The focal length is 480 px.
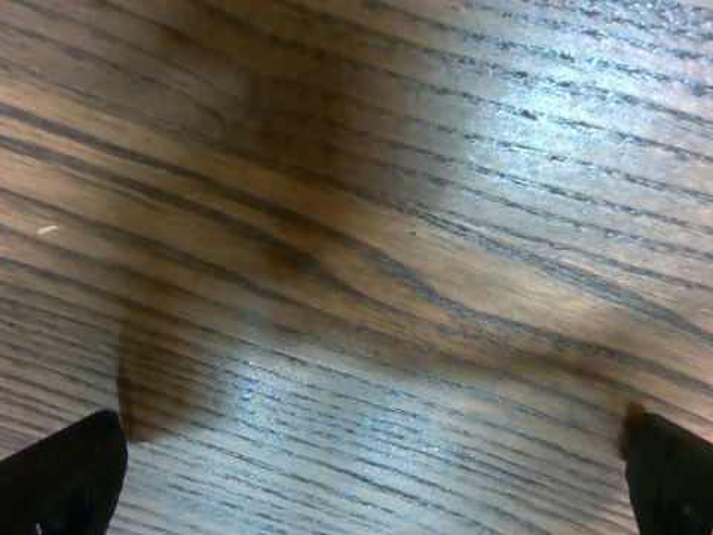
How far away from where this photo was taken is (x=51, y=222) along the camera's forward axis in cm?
9.1

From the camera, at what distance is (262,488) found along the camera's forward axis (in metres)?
0.11

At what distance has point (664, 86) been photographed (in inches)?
3.04

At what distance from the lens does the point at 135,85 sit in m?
0.08

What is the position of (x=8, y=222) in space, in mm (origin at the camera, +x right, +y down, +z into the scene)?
(-65, -8, 91)

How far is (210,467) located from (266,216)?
0.189 ft

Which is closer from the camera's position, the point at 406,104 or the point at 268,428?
the point at 406,104

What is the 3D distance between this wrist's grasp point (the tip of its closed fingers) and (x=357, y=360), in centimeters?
1.6

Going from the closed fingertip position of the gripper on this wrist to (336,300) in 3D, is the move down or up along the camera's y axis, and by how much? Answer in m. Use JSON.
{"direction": "up", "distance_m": 0.028}

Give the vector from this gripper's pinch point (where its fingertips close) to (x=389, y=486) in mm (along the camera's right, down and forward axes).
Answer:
(5, 13, 9)

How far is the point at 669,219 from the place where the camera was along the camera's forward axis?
0.08 m

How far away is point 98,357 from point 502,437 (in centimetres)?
8.4

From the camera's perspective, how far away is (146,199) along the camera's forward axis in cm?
8.8

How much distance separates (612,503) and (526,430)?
0.03m

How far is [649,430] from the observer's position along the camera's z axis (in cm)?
8.4

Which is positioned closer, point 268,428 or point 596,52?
point 596,52

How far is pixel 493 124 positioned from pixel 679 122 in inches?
1.22

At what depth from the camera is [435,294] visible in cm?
9.0

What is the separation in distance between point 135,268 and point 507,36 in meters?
0.08

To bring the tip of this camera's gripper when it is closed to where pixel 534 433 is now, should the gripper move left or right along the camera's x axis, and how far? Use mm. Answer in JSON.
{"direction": "right", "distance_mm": 35}

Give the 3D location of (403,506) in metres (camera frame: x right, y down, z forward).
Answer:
(0.010, 0.052, 0.105)

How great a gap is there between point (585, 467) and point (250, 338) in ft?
0.24

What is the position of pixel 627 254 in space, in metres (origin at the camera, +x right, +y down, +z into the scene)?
(0.049, -0.002, 0.086)

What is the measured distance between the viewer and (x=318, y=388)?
0.10 metres
